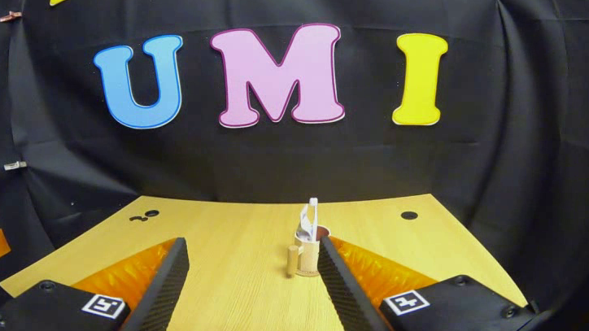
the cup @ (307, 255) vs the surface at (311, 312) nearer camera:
surface at (311, 312)
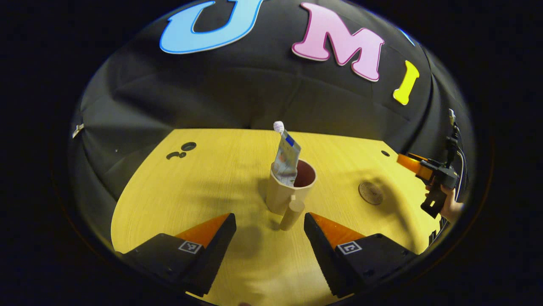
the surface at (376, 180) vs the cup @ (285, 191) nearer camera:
cup @ (285, 191)
